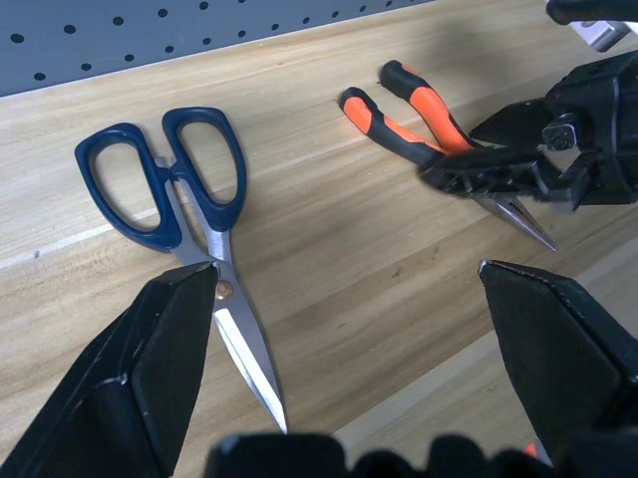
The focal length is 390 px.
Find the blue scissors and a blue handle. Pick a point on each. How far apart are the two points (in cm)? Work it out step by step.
Blue scissors: at (237, 326), depth ≈ 18.4 cm
Blue handle: at (220, 214), depth ≈ 20.5 cm
Difference in the image plane ≈ 5.6 cm
Depth difference = 20.5 - 18.4 = 2.1 cm
Straight-line distance = √(difference in the image plane² + depth difference²) = √(5.6² + 2.1²) = 6.0 cm
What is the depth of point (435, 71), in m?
0.286
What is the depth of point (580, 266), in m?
0.240
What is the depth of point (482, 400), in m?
0.199
